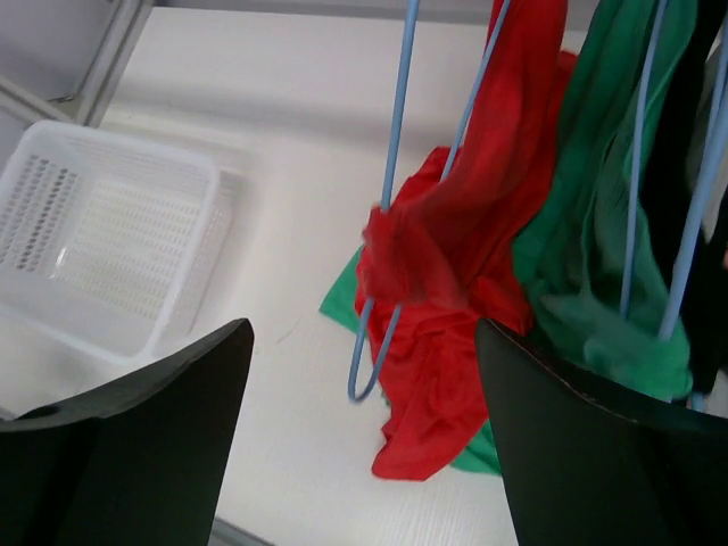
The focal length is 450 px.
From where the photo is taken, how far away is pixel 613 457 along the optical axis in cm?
6.9

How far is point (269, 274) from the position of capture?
59.2cm

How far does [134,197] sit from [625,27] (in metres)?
0.654

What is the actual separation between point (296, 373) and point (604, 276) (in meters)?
0.388

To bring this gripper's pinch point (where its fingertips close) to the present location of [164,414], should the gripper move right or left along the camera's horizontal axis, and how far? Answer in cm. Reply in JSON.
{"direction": "left", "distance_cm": 3.9}

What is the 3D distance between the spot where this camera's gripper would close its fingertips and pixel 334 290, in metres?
0.410

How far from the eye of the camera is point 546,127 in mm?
434

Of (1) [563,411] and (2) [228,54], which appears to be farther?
(2) [228,54]

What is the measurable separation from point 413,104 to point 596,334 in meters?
0.470

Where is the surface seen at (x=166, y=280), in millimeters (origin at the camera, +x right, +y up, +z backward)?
(-282, -2, -627)

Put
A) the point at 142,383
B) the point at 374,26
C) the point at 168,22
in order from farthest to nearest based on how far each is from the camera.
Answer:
1. the point at 168,22
2. the point at 374,26
3. the point at 142,383

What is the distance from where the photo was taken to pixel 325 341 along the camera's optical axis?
21.66 inches

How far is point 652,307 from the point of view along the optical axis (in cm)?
17.6

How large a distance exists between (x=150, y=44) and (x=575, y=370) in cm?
88.1

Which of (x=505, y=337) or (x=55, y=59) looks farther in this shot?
(x=55, y=59)

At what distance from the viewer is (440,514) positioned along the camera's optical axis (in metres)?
0.473

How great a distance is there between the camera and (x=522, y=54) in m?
0.295

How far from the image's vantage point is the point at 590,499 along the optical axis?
0.076 metres

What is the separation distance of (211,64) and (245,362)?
703 millimetres

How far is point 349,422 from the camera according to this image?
52.0 centimetres

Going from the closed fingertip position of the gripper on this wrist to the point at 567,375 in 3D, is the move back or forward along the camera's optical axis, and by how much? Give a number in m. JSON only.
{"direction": "back", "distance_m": 0.055}

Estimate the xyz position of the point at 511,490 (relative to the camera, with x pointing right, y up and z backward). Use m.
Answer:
(0.039, -0.057, -0.118)

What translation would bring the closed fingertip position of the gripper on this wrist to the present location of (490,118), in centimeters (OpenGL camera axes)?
(8.4, 12.3, -14.2)

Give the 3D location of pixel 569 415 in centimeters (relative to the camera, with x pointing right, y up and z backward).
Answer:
(3.9, -2.6, -8.3)

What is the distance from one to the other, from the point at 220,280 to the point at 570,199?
444 millimetres

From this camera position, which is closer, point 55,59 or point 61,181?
point 61,181

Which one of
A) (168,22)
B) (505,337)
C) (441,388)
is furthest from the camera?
(168,22)
